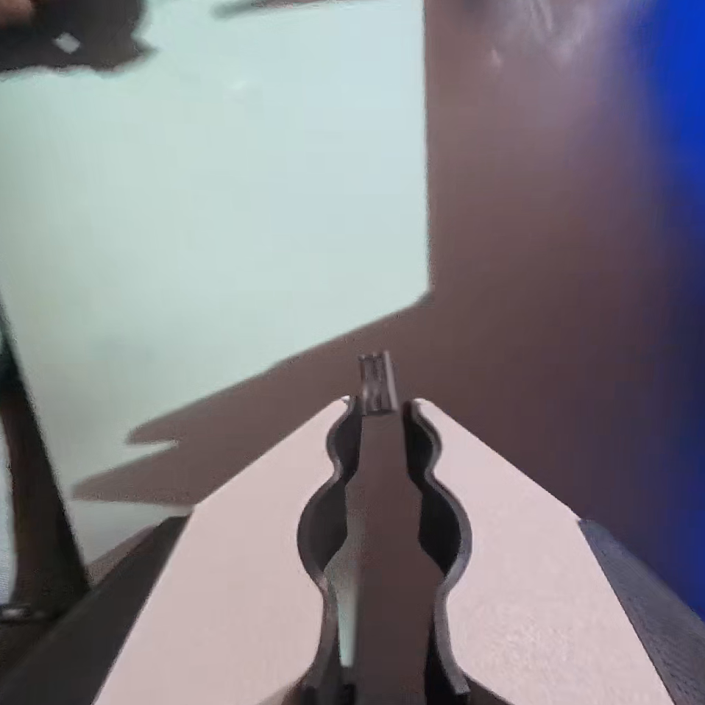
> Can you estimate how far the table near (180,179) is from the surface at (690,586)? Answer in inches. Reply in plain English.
The distance of the surface at (690,586) from the table near (180,179) is about 8.8 inches.
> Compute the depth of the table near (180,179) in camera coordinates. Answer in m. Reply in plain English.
The table near (180,179) has a depth from the camera of 0.250 metres.
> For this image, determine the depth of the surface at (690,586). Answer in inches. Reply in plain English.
The distance between the lens and the surface at (690,586) is 5.4 inches.
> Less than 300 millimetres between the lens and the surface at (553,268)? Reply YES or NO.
YES
